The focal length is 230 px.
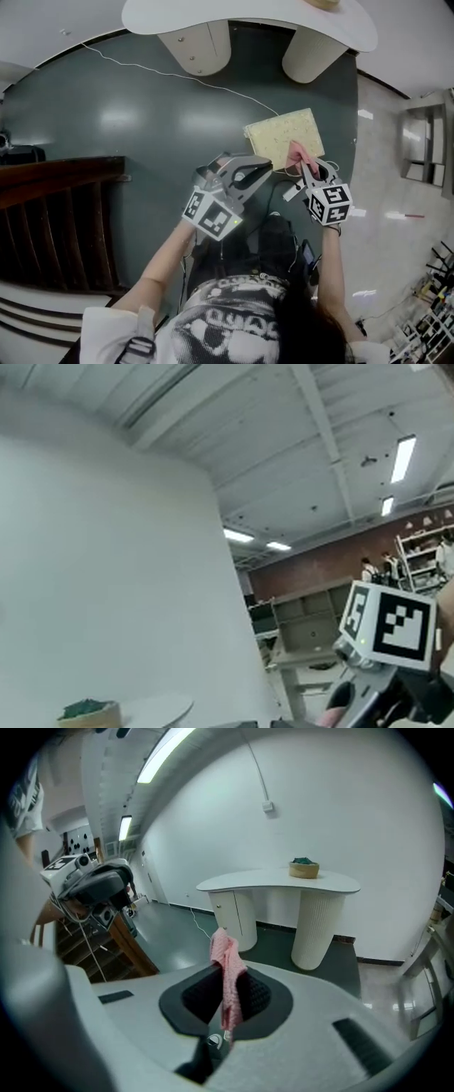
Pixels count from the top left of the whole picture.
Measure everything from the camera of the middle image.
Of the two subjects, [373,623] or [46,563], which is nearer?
[373,623]

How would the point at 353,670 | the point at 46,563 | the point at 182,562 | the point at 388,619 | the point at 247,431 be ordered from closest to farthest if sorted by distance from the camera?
the point at 388,619, the point at 353,670, the point at 46,563, the point at 182,562, the point at 247,431

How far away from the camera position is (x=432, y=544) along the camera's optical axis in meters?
4.134

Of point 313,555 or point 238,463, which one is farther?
point 313,555

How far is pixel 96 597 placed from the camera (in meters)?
1.099

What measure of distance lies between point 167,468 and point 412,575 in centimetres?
527.8

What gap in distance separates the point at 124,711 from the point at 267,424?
2.448m

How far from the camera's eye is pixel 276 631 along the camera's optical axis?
156.78 inches

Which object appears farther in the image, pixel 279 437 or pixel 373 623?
pixel 279 437

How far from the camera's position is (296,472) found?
302.8cm

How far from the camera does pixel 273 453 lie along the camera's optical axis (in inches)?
101.61

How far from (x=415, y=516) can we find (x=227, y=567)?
195.02 inches

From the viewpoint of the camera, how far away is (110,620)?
1.102 m

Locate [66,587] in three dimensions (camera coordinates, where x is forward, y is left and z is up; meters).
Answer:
(1.000, 0.777, -0.158)

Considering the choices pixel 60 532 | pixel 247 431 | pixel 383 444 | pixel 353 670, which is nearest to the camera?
pixel 353 670

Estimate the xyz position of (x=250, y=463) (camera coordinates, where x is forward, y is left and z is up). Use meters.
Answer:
(2.708, -0.258, 0.967)

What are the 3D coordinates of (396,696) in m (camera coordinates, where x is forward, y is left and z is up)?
(0.142, -0.155, -0.130)

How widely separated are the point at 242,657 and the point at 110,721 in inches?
57.53

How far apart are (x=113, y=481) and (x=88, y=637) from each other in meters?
1.001

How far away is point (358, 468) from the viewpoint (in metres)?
3.084

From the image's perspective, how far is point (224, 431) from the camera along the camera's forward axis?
2.176 metres

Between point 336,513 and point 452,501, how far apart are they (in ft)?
9.927

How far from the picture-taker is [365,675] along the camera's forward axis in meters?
0.172
